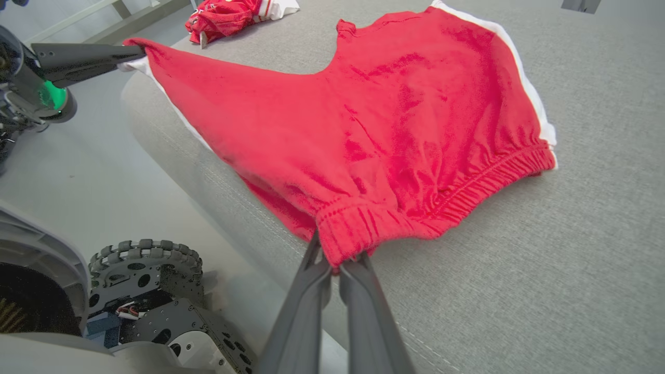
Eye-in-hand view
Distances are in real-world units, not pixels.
Measured point to point, the spot at pixel 410,321 and the spot at pixel 509,17 are 356 millimeters apart.
The spot at pixel 562,58 sits 234 millimeters from the camera.
Seen from the camera, the spot at pixel 410,321 lies at a depth of 146 millimeters.
